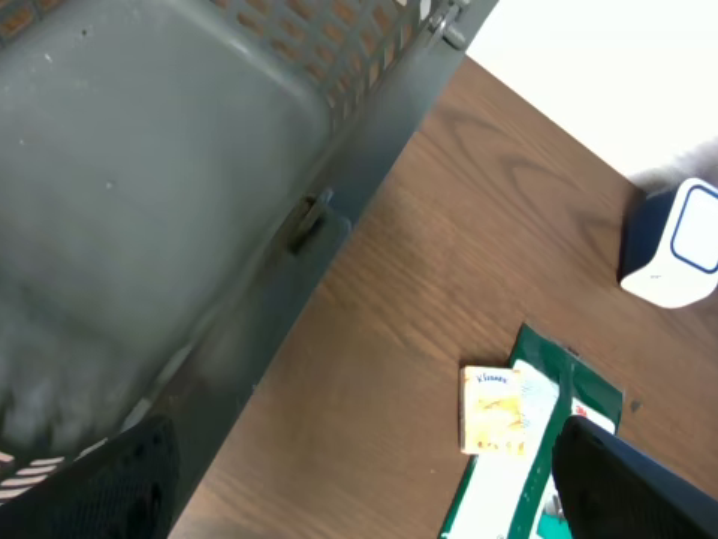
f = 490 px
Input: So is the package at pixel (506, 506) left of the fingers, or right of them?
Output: right
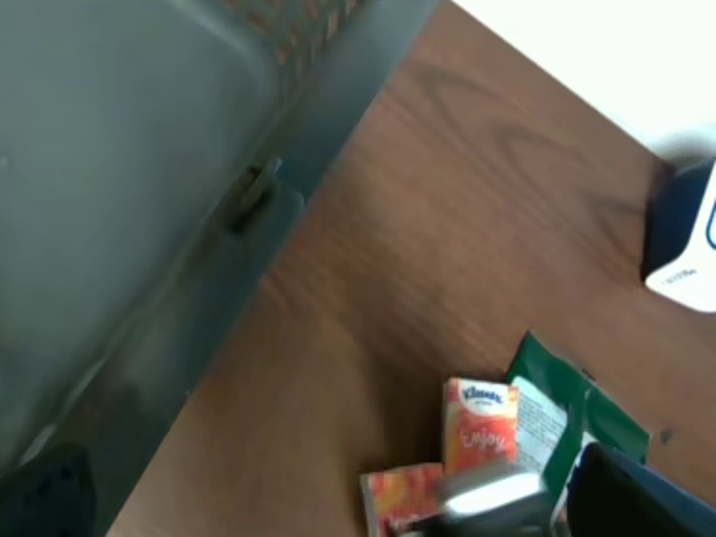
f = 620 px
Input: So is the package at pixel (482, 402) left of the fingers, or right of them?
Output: right
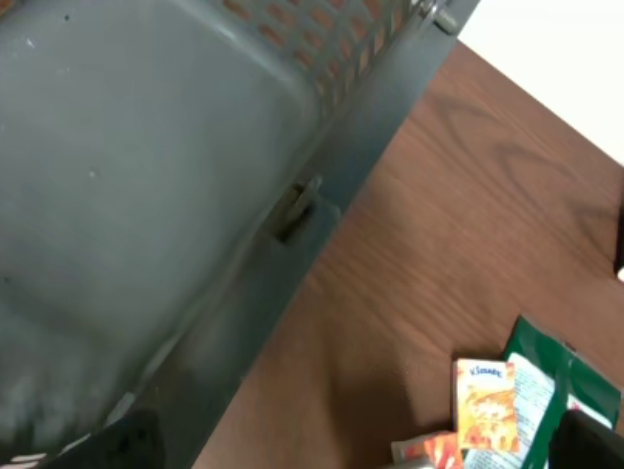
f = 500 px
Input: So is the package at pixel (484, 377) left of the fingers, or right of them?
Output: right
